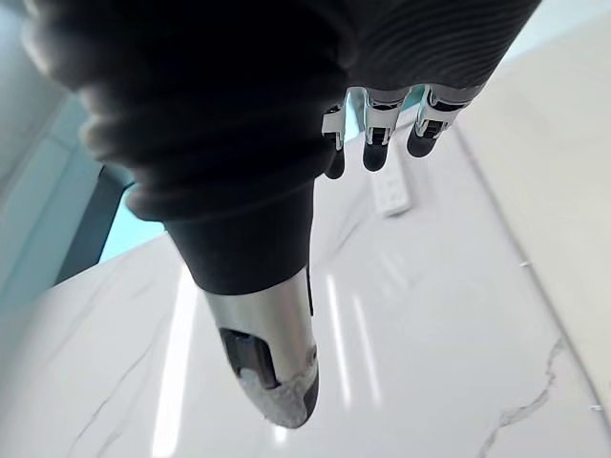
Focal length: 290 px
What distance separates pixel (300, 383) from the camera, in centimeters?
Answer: Pixel (300, 383) sits about 7.4 cm away.
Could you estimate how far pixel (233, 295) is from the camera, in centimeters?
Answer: 6.1 cm from the camera.
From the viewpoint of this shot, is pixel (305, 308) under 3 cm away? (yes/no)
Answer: No
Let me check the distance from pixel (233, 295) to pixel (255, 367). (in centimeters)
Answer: It comes to 2.1 cm.
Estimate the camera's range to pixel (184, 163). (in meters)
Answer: About 0.046 m from the camera.
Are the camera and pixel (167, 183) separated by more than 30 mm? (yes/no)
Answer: Yes
